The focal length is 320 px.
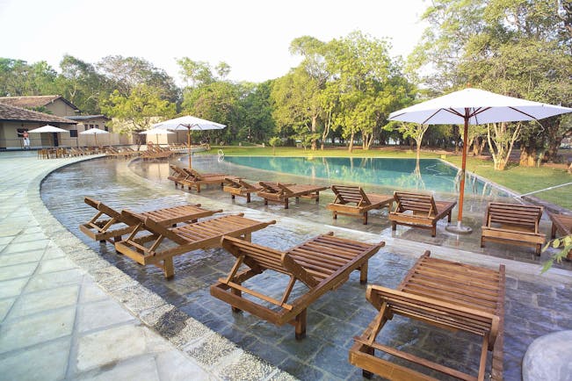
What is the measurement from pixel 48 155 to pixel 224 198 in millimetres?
19539

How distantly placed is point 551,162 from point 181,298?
83.9ft

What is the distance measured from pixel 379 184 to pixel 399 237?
285 inches

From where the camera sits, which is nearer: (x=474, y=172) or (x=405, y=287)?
(x=405, y=287)

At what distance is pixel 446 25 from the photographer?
22656 millimetres

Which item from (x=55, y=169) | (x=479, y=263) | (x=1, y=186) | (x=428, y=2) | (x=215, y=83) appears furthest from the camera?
(x=215, y=83)

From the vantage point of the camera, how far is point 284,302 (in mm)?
2723

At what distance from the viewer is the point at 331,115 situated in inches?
1431

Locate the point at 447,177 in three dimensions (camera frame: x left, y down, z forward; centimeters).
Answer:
(-813, -64, 1598)

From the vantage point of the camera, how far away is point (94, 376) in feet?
7.16

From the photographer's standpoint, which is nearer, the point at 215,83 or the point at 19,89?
the point at 215,83

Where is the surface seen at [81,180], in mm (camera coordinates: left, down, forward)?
(8182, -404, 12703)

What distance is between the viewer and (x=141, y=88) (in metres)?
33.7

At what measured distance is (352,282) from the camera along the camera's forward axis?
3.97 meters

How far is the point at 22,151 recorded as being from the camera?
1110 inches

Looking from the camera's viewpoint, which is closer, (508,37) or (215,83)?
(508,37)

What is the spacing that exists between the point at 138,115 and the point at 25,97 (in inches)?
689

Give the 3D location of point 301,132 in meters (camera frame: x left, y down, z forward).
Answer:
(-2.03, -7.40, 40.84)

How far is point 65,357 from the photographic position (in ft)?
7.83

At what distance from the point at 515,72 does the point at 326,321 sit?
61.0 feet

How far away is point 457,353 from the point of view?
263 centimetres

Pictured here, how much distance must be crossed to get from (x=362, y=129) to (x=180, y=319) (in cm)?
3429

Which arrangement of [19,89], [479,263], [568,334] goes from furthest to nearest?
[19,89]
[479,263]
[568,334]
